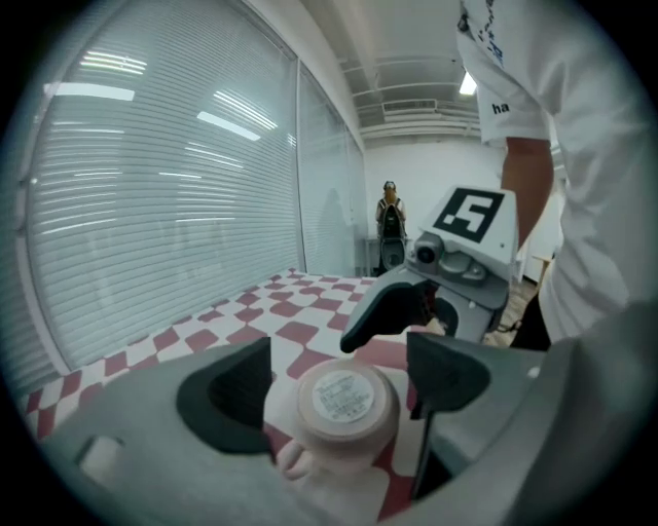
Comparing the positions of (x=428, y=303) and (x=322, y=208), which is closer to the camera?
(x=428, y=303)

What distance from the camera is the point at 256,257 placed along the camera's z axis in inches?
25.08

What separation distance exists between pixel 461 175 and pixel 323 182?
118.59 inches

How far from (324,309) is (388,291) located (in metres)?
0.277

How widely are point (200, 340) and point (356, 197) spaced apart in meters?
2.328

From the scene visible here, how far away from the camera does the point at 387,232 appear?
7.154ft

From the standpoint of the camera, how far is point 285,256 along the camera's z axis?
82.3 cm

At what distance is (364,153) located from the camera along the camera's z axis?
278.0 centimetres

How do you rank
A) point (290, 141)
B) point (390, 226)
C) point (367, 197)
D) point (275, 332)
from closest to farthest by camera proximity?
point (275, 332) < point (290, 141) < point (390, 226) < point (367, 197)

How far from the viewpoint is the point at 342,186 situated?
5.470 feet

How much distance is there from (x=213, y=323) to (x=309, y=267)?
2.472 feet

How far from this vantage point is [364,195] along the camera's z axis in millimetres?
2728

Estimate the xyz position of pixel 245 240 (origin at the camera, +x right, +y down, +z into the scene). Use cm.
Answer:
(-37.3, -8.8, 58.3)

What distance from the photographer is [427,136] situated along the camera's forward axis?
2403 mm

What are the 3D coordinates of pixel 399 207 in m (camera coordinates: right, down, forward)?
(0.897, -0.785, 2.043)

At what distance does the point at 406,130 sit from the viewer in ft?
7.311

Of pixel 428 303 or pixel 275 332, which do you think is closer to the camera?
pixel 428 303
